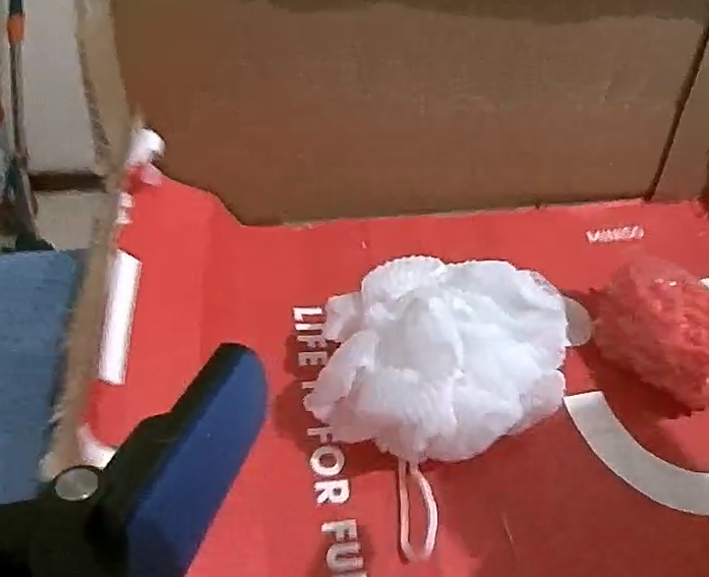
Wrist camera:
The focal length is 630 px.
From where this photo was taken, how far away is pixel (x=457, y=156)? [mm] 307
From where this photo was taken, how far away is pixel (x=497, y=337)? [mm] 200
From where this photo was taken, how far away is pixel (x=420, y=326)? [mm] 197
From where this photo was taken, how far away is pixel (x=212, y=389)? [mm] 105
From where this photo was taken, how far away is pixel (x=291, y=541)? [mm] 225
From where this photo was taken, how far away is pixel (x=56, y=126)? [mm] 1252
